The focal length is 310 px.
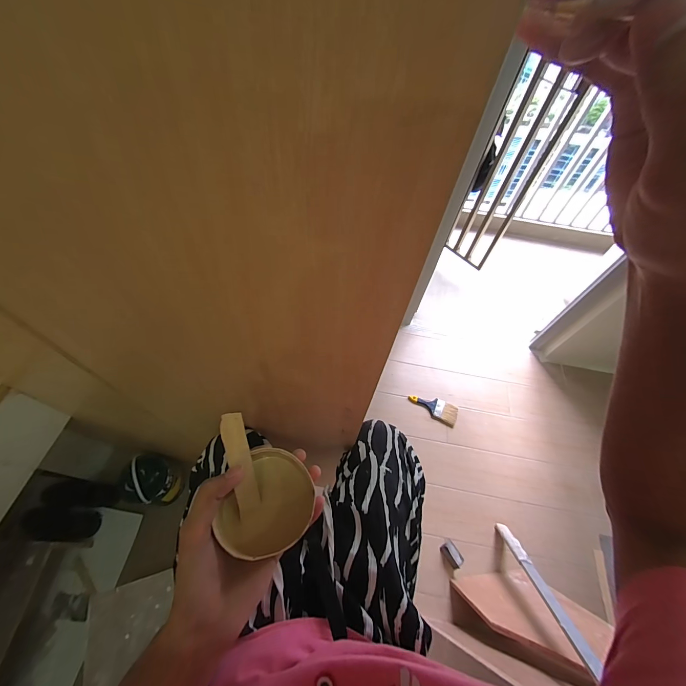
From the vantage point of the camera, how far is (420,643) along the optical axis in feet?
1.42

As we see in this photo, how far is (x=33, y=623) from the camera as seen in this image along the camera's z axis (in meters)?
0.99

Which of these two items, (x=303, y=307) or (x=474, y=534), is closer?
(x=303, y=307)

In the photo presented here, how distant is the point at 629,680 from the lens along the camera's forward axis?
0.644 ft

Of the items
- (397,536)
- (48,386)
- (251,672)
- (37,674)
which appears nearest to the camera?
(251,672)

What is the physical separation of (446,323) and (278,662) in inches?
73.13

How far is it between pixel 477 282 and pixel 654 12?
1975mm

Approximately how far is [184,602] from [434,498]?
1283 millimetres

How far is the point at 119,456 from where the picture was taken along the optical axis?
125.2 cm

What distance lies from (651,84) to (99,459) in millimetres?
1615

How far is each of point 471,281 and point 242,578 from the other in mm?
1965

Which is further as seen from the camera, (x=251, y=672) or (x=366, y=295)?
(x=251, y=672)

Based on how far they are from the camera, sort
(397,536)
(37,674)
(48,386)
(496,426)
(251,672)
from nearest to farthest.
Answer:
(251,672) < (397,536) < (48,386) < (37,674) < (496,426)

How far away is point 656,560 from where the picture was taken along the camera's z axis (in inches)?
9.24

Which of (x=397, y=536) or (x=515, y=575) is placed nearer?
(x=397, y=536)

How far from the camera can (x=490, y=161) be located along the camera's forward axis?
1558 mm

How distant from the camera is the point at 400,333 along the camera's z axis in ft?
5.75

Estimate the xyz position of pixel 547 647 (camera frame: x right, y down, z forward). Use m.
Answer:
(0.528, 0.788, 0.808)

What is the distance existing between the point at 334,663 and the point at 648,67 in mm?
522

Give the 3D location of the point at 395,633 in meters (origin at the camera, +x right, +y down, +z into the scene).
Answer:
(0.075, 0.413, 0.445)

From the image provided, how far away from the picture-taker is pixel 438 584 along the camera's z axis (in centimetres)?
117.3

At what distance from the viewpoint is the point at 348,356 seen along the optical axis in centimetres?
33.2

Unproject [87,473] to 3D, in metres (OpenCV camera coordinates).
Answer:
(-0.961, 0.491, 1.178)
